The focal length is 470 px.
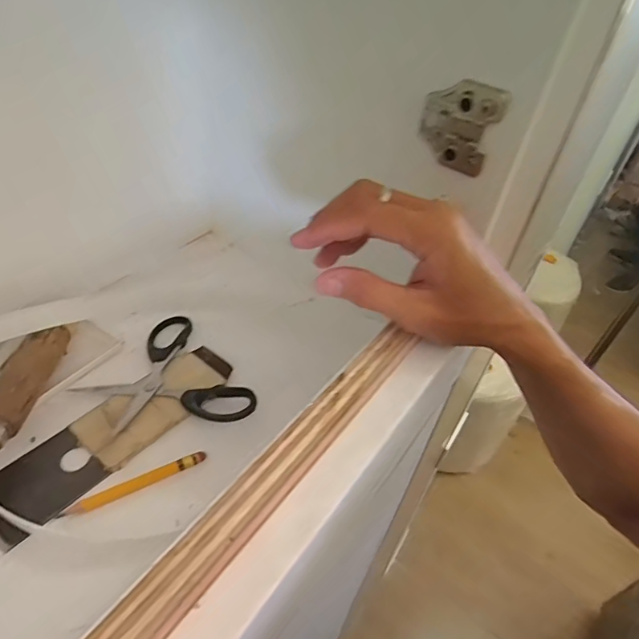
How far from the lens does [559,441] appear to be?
0.364 m

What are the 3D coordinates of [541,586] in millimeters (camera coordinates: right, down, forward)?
(731, 880, 1548)

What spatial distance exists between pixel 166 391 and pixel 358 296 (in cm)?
16.9

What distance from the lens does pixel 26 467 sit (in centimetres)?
30.1

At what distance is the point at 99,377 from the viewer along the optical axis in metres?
0.354

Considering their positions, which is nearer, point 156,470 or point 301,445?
point 301,445

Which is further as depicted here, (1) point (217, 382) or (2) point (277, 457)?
(1) point (217, 382)

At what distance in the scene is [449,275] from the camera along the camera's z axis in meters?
0.264

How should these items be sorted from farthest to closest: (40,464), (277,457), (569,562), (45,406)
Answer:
(569,562)
(45,406)
(40,464)
(277,457)

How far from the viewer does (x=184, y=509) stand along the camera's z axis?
291 millimetres

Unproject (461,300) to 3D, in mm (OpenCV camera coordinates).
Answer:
(81, -11, 269)

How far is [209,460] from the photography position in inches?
12.44

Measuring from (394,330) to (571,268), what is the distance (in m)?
1.848

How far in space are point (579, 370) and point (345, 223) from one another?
0.189m

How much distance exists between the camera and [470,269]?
263 mm

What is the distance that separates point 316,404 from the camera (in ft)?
0.802

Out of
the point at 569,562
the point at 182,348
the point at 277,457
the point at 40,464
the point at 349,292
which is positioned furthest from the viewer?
the point at 569,562

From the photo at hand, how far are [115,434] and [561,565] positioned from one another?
168.3 cm

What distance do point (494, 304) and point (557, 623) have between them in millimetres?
1731

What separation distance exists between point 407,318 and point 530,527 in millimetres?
1592

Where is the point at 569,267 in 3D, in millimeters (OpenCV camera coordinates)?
(991, -205, 1861)

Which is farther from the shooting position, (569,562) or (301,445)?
(569,562)

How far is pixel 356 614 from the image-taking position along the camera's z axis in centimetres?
131.3
